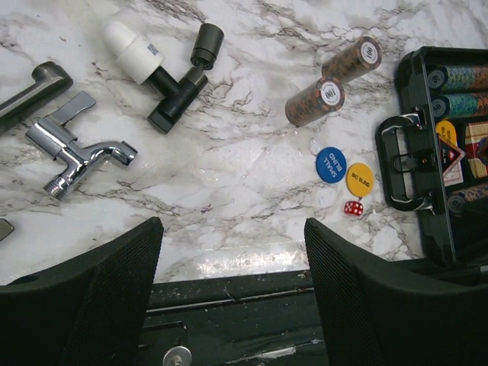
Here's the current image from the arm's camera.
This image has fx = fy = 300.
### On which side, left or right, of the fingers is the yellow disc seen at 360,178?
right

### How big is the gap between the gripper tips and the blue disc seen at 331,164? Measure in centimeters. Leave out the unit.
28.1

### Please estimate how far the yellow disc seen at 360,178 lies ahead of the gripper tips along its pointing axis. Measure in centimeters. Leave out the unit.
19.5

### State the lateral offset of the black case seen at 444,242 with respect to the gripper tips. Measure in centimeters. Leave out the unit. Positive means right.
29.0

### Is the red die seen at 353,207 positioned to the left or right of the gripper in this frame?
right

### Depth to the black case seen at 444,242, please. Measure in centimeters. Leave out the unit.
42.2

